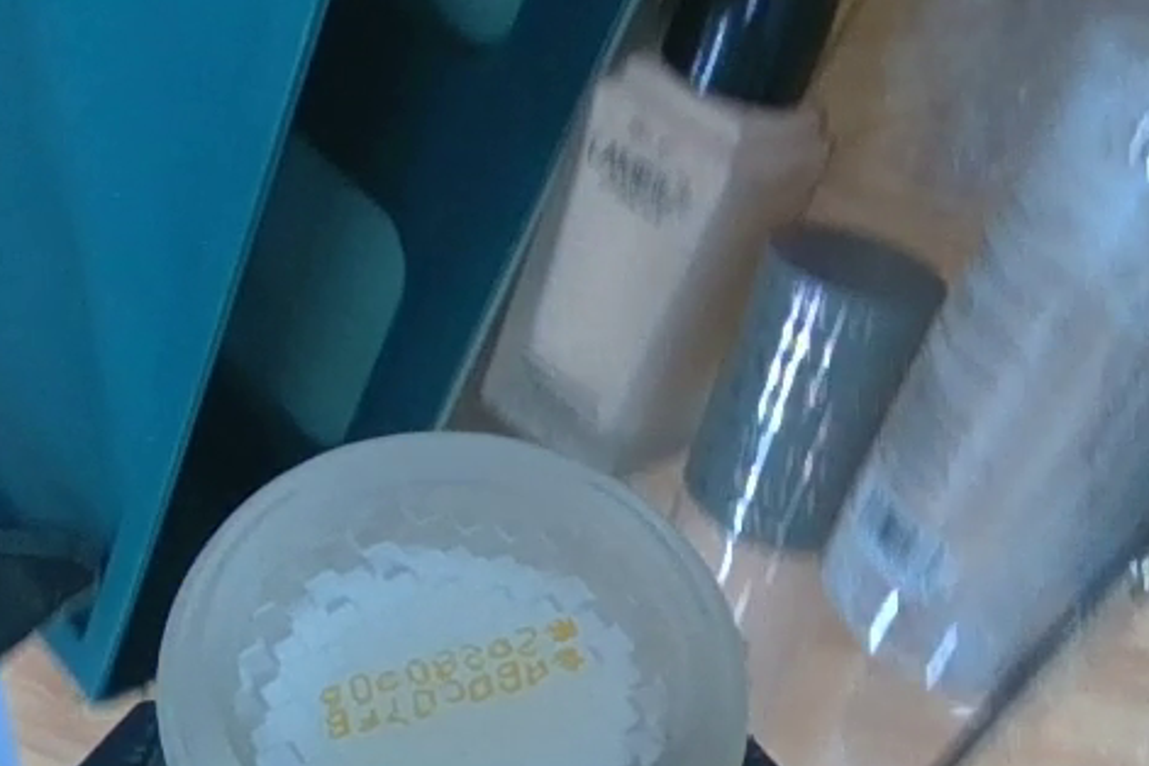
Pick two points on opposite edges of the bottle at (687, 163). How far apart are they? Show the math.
Actual size ≈ 3.7 cm
Edges: (587, 113), (794, 216)
Size in the image = √((794 - 587)² + (216 - 113)²) = 231 px
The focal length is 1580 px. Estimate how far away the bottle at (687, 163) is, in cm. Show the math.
Depth = focal length · actual size / size in the image = 1580 · 3.7 / 231 = 25.3 cm
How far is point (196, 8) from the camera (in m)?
0.249
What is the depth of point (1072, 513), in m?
0.218
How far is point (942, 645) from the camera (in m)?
0.237
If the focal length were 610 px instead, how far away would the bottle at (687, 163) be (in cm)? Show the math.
Depth = focal length · actual size / size in the image = 610 · 3.7 / 231 = 9.8 cm
